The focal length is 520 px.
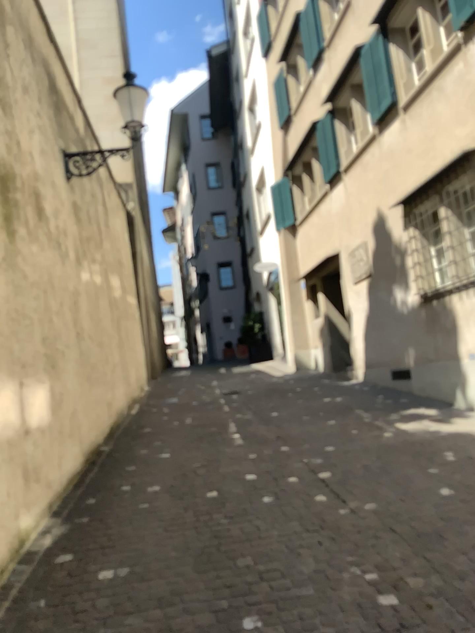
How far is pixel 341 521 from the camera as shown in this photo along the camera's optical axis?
360 centimetres

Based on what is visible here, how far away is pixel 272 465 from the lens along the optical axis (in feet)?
16.3

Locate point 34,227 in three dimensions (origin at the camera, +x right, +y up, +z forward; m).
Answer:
(-1.85, 0.79, 4.70)

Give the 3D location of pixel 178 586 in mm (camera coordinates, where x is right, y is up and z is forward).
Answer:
(-339, -1526, 2918)

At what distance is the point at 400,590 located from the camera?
2.69 metres

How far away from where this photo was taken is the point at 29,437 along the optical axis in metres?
3.86

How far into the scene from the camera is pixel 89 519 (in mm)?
3969

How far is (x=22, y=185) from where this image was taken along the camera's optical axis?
4.55m

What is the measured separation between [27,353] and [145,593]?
212 centimetres

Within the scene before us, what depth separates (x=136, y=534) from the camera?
12.0ft

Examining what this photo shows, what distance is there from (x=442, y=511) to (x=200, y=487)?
1982 millimetres

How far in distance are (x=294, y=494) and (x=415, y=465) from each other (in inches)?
47.2

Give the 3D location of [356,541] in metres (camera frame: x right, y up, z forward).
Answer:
(0.74, -1.43, 3.28)

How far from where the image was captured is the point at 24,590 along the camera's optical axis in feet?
9.77

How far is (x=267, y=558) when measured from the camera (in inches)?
124
